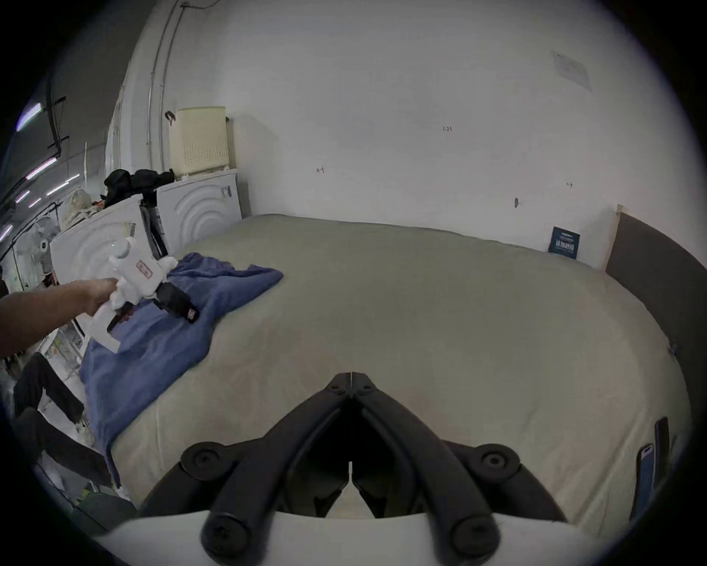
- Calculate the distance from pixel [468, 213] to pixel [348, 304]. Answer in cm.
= 76.5
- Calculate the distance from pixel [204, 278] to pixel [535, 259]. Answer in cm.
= 108.5
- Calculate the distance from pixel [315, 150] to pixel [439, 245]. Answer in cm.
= 81.5
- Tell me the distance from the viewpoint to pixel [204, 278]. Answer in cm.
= 46.4
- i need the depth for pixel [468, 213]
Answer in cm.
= 82.0
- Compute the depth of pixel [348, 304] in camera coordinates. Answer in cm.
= 39.4
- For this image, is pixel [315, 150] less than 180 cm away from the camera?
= Yes
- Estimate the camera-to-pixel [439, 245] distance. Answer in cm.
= 68.8
